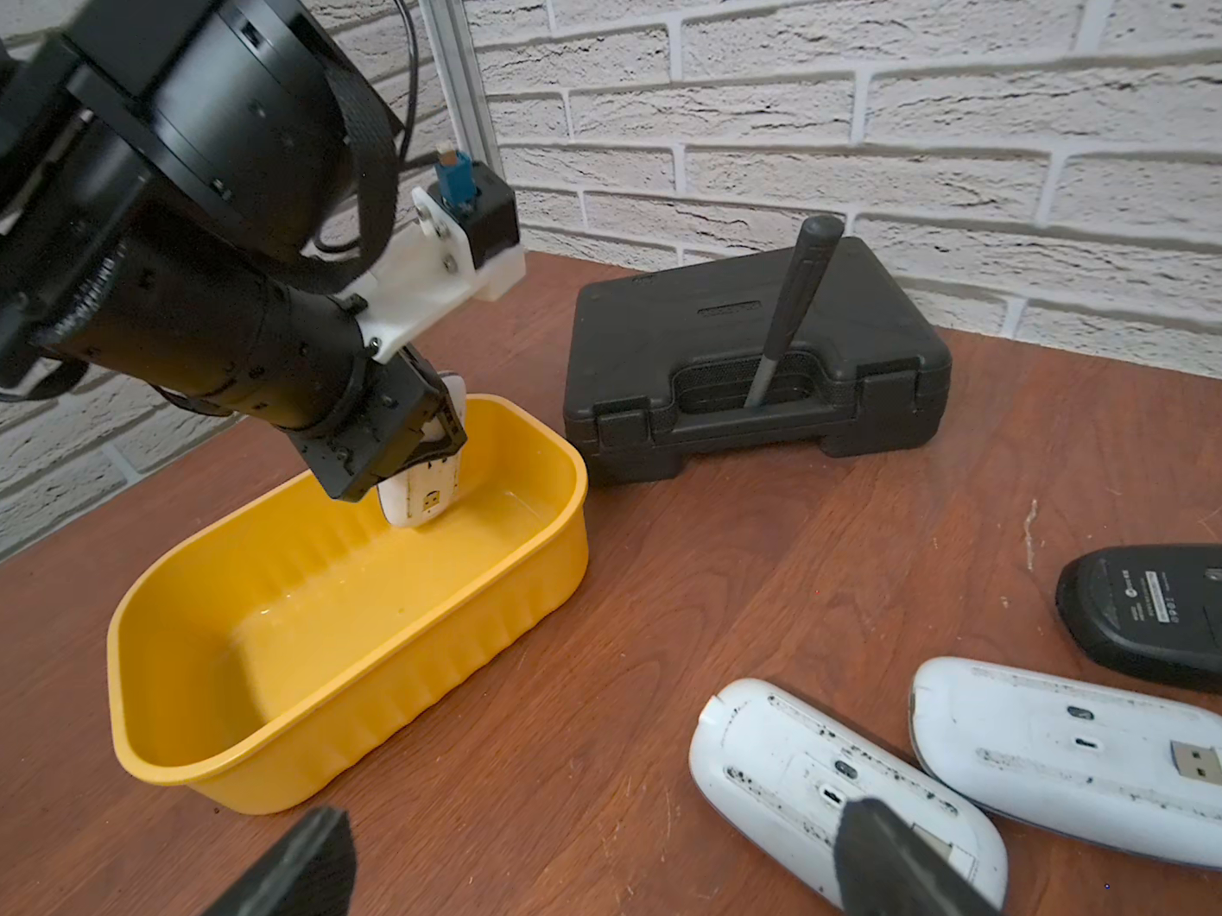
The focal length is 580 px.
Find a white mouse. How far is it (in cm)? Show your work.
Location: (1136, 773)
Edge pixels: (1083, 839), (1116, 690)
Size in the image = √((1116 − 1083)² + (839 − 690)²) = 153 px
Physical size ≈ 5.6 cm
Distance from the camera = focal length × physical size / size in the image = 580 × 5.6 / 153 = 21.2 cm
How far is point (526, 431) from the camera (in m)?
0.367
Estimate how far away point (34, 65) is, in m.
0.147
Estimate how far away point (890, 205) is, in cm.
47.6
